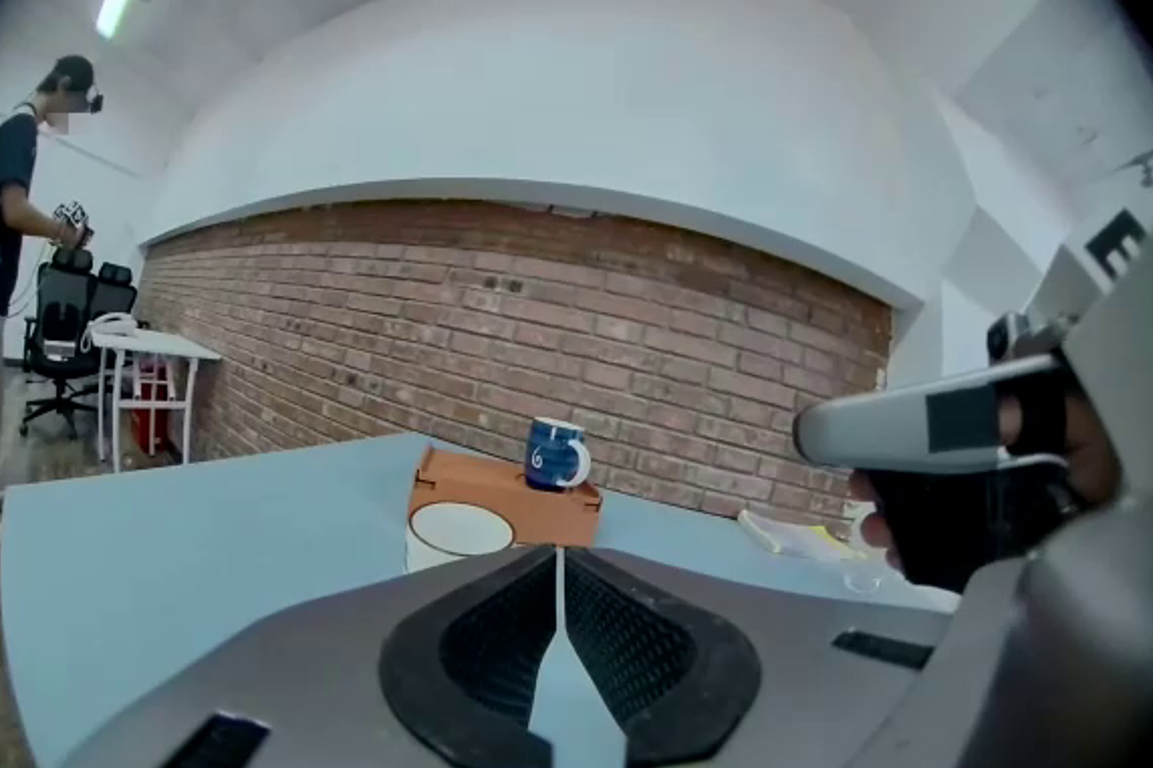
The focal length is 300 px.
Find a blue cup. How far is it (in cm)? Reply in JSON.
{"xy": [557, 458], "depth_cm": 37.6}
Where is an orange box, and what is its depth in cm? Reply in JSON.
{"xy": [506, 496], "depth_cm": 35.2}
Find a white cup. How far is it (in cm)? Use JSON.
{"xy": [460, 533], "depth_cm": 20.1}
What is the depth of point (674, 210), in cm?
58.4
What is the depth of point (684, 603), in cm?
6.1
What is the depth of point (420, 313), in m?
0.788
